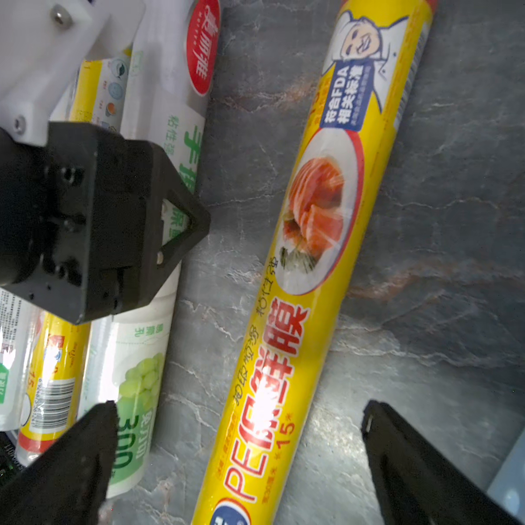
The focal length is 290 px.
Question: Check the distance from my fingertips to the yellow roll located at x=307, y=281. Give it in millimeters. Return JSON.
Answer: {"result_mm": 60}

